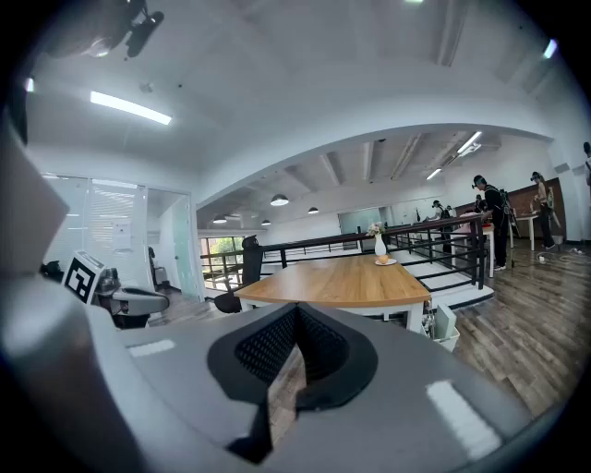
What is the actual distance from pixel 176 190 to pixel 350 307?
3.69m

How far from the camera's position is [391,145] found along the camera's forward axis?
3.40 m

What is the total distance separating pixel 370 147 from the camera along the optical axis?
11.358 ft

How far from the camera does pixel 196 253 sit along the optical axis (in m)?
2.62

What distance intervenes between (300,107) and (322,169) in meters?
3.65

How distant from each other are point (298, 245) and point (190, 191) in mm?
2849

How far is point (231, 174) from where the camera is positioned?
229.5 cm

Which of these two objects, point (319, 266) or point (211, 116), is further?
point (211, 116)

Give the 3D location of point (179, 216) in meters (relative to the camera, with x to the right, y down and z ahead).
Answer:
(-2.856, -0.446, 2.776)

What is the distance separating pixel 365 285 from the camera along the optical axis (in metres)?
0.64

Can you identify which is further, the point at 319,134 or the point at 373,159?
the point at 373,159

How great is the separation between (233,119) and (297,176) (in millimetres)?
3506

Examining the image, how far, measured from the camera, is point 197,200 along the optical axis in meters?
2.79

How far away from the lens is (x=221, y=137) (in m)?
2.43

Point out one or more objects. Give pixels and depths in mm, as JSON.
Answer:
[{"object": "plate", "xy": [385, 261], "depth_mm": 889}, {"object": "white vase", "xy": [379, 245], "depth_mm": 1196}]

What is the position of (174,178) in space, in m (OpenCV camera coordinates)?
(-2.753, -1.256, 2.383)

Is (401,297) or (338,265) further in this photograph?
(338,265)

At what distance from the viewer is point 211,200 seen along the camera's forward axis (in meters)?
2.78
